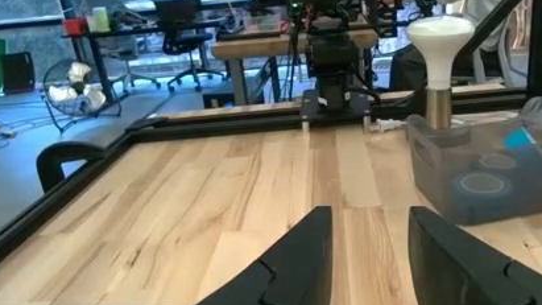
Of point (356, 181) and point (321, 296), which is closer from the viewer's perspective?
point (321, 296)

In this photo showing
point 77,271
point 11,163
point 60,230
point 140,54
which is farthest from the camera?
point 140,54

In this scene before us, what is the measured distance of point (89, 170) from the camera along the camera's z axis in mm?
665

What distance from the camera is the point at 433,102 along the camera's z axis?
60.2 centimetres

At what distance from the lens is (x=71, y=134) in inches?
156.10

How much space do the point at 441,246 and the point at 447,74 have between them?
22.31 inches

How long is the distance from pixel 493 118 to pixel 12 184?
10.722 ft

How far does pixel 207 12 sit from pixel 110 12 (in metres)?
0.879

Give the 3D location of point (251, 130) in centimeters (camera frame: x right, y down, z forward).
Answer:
(-3.2, -4.0, 77.5)

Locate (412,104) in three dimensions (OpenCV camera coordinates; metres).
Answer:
(0.249, -0.084, 0.725)

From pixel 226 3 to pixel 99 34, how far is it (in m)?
1.195

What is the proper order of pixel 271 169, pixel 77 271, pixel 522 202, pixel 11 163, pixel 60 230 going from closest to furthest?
pixel 522 202 < pixel 77 271 < pixel 60 230 < pixel 271 169 < pixel 11 163

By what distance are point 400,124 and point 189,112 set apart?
0.462 meters

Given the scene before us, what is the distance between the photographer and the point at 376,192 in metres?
0.502

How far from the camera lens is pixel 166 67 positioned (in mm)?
4600

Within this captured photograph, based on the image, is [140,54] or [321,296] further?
[140,54]

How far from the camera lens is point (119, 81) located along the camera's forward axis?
4567 mm

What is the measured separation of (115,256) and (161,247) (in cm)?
4.5

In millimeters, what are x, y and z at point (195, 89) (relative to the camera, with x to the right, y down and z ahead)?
(-747, -649, 4529)

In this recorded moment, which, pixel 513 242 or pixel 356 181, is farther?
pixel 356 181

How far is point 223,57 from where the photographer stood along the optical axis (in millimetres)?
2059

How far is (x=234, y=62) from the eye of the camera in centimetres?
211.9

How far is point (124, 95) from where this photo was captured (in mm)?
4668
